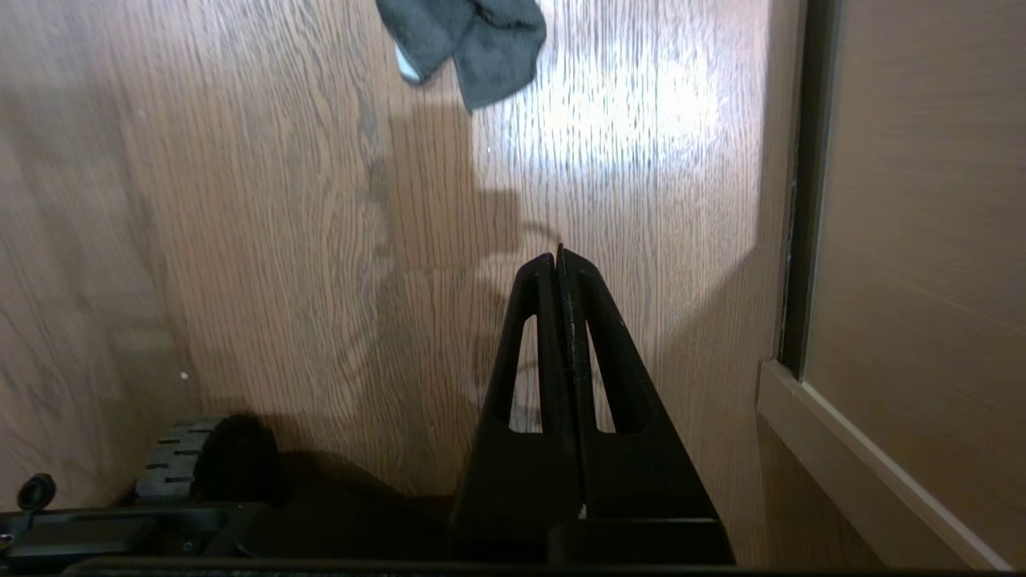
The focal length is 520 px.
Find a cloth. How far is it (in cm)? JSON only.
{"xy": [470, 41], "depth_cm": 44.3}
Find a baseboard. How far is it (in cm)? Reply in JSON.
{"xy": [850, 473], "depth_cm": 38.1}
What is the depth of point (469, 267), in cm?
51.2
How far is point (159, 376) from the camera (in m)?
0.551
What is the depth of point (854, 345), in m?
0.391
